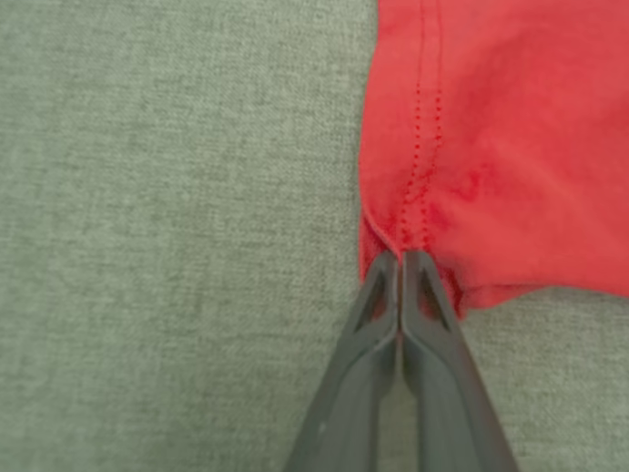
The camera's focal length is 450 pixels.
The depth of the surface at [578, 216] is 0.099 m.
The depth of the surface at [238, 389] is 0.090 m.
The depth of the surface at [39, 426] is 0.090 m.
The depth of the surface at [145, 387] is 0.091 m.
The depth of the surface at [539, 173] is 0.102 m.
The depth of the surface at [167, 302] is 0.095 m.
